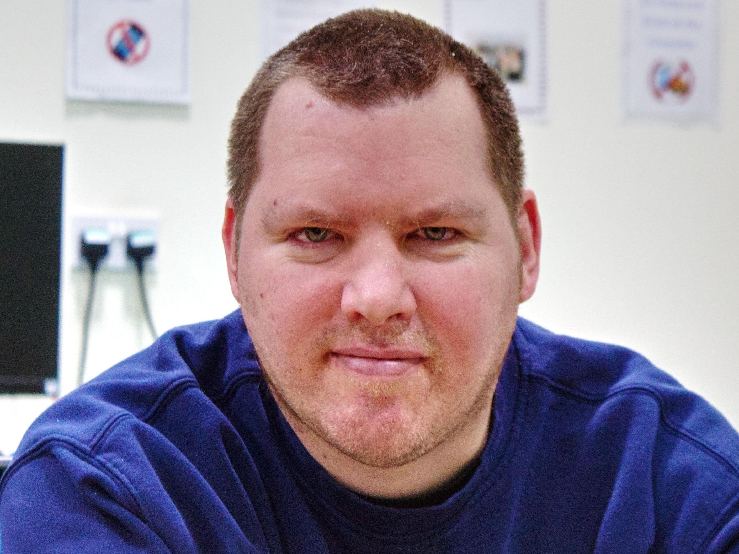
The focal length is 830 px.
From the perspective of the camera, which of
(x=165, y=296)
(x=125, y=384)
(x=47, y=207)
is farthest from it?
(x=165, y=296)

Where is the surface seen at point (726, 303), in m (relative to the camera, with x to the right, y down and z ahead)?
(0.79, 0.06, 1.80)

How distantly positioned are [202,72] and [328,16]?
0.27m

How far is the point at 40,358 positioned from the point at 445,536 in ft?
2.44

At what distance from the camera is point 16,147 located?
1327mm

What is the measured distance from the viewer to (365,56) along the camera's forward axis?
3.06 feet

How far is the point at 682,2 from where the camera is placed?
1.78m

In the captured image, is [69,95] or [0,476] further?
[69,95]

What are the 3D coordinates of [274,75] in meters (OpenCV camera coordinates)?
(-0.11, -0.24, 1.02)

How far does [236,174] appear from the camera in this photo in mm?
1051

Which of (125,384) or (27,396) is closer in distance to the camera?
(125,384)

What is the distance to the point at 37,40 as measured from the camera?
154cm

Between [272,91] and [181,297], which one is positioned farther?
[181,297]

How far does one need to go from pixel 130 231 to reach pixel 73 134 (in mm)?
205

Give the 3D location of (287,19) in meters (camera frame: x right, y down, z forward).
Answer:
(-0.16, -0.50, 1.63)

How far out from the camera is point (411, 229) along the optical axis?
90cm

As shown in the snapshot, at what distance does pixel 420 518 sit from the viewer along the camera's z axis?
3.03 ft

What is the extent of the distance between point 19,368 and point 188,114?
565mm

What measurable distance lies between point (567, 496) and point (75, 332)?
968 mm

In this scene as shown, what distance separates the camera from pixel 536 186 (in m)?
1.74

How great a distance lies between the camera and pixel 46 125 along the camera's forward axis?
1545 mm

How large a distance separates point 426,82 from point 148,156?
31.3 inches

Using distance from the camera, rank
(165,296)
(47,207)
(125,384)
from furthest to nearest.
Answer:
(165,296)
(47,207)
(125,384)
